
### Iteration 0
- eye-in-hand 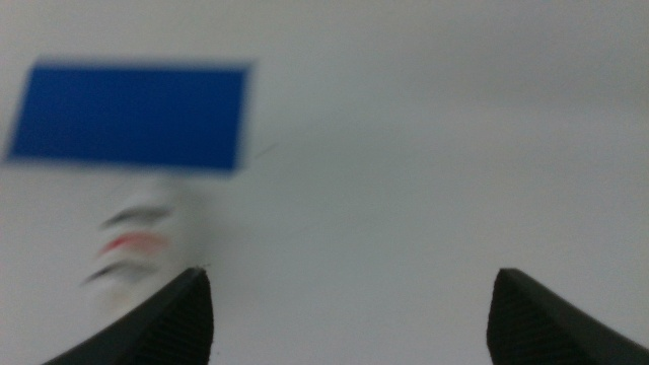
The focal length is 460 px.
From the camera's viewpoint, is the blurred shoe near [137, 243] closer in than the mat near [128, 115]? Yes.
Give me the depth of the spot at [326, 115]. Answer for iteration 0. 13.6 inches.
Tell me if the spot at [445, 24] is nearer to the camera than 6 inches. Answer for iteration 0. No.

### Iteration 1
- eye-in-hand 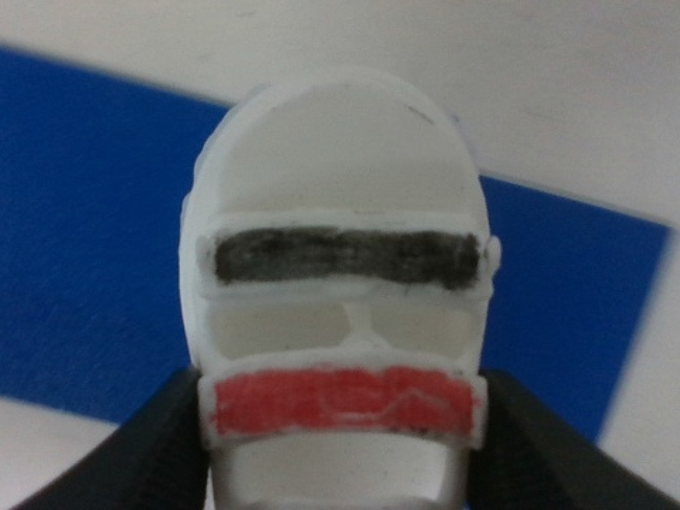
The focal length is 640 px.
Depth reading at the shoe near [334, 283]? 3.7 inches.
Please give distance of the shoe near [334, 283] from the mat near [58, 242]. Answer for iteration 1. 4.2 inches.
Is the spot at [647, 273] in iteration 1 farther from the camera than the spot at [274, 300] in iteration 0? No.
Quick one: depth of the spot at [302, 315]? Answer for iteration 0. 11.9 inches.
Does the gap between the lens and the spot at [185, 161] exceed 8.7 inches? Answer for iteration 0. Yes.
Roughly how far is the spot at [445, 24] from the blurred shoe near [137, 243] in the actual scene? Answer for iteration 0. 10.9 inches.
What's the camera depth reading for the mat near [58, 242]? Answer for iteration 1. 6.7 inches.
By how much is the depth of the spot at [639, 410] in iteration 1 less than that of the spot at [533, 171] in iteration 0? 4.3 inches.
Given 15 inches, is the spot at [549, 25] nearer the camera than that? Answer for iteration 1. Yes.
